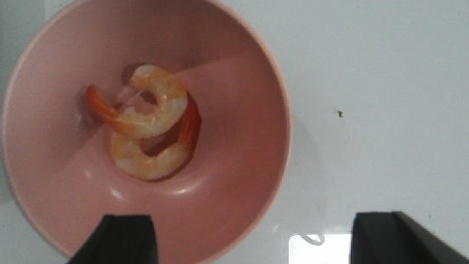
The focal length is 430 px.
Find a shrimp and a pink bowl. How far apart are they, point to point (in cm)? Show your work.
Shrimp: pixel (133, 124), depth ≈ 23.9 cm
Pink bowl: pixel (66, 182), depth ≈ 22.5 cm
Gap in the image plane ≈ 4.3 cm
Depth gap = 23.9 − 22.5 = 1.4 cm
Straight-line distance = √(gap in the image plane² + depth gap²) = √(4.3² + 1.4²) = 4.5 cm
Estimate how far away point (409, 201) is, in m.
0.258
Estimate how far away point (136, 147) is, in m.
0.247
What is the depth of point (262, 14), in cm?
26.6
